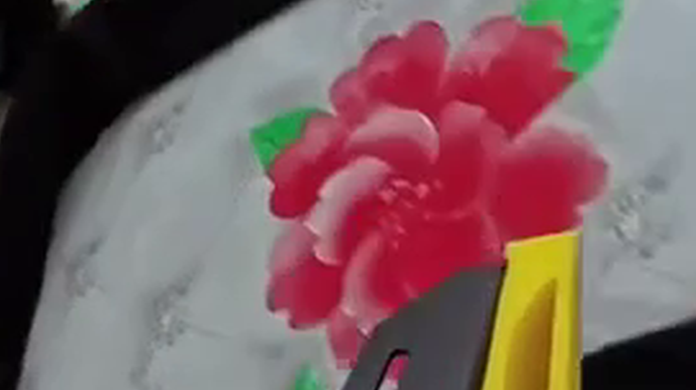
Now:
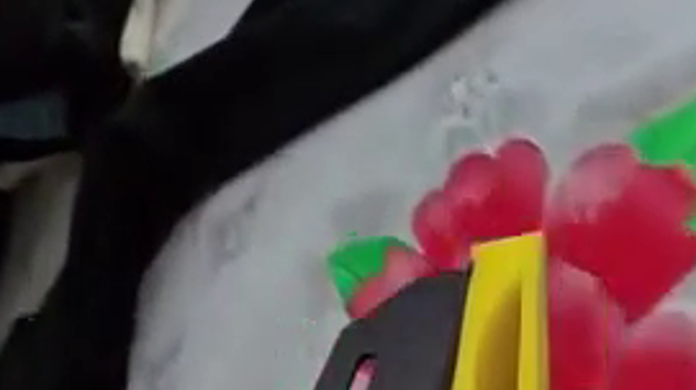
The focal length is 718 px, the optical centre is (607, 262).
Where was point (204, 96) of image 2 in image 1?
[145, 10]
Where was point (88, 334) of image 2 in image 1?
[2, 241]
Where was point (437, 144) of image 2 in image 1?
[355, 34]
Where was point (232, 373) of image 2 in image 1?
[153, 250]
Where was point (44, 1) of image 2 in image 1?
out of view
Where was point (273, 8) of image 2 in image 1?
out of view
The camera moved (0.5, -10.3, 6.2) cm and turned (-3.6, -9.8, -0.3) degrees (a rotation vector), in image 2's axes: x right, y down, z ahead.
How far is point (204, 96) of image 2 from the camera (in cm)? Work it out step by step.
Match in image 1: (145, 10)
Lens distortion: too large to triangulate
Depth by eye ≈ 40.8 cm
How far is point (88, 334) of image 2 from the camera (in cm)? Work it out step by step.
Match in image 1: (2, 241)
Lens distortion: too large to triangulate
Depth by eye ≈ 43.4 cm
